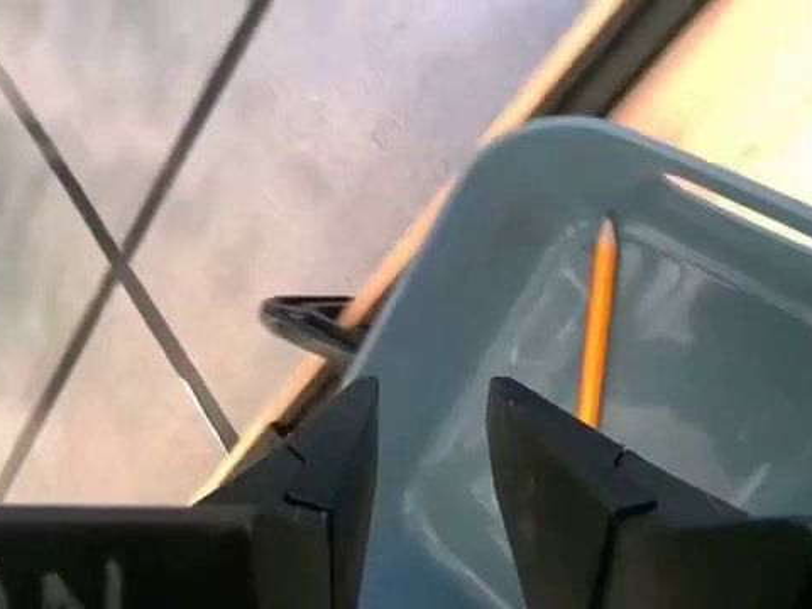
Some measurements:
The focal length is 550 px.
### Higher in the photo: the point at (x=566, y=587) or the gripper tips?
The gripper tips.

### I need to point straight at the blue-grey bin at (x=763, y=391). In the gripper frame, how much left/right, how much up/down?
12.2 cm to the right and 3.7 cm down.

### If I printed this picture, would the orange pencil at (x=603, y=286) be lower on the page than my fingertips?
No.

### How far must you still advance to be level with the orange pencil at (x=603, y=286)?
About 10.9 cm.

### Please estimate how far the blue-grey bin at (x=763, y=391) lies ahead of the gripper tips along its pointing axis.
About 7.4 cm.

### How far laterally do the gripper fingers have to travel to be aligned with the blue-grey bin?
12.2 cm to the right.

